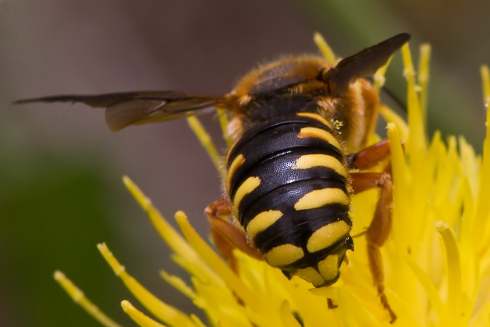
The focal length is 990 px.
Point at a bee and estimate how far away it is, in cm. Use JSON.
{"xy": [287, 158], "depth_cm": 3.4}
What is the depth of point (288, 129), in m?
0.035
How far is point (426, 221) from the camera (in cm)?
4.2
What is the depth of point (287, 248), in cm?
3.2
